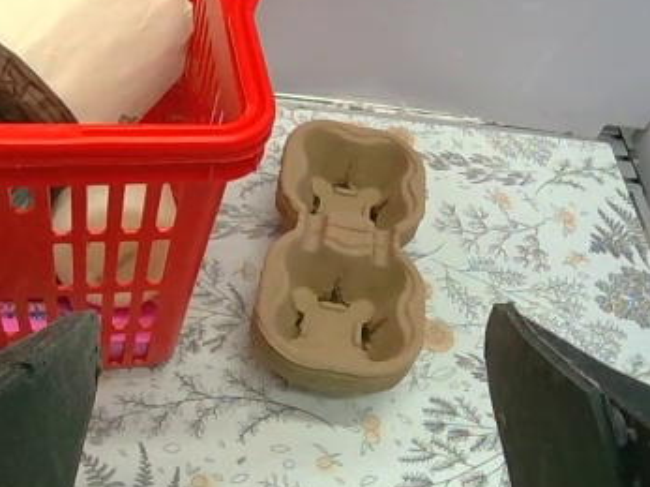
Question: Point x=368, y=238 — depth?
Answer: 51.1cm.

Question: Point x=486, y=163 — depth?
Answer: 66.0cm.

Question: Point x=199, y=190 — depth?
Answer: 31.6cm.

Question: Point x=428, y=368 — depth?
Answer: 51.9cm.

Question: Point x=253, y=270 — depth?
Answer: 54.2cm.

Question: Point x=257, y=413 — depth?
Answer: 47.4cm.

